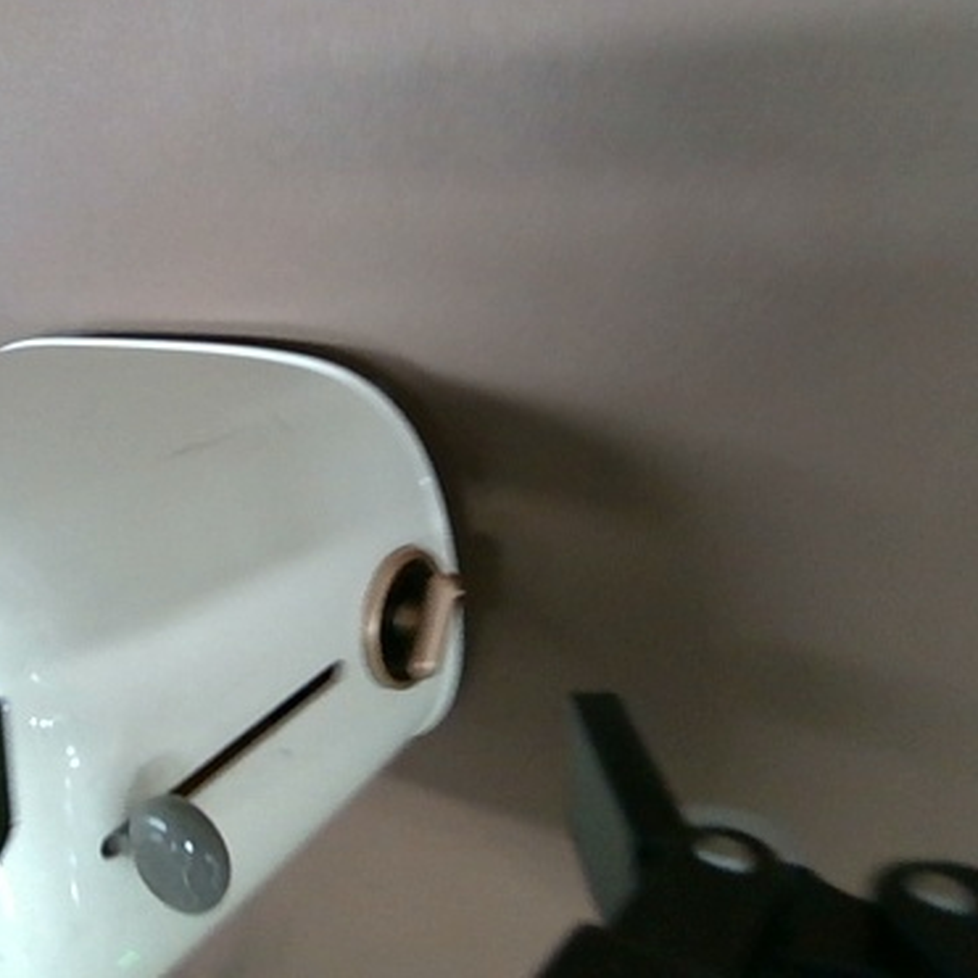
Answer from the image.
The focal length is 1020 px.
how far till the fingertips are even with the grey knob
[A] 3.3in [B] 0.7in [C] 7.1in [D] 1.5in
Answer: D
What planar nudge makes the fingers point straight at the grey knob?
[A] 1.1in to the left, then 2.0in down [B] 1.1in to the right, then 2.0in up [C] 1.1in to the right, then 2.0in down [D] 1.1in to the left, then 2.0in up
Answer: A
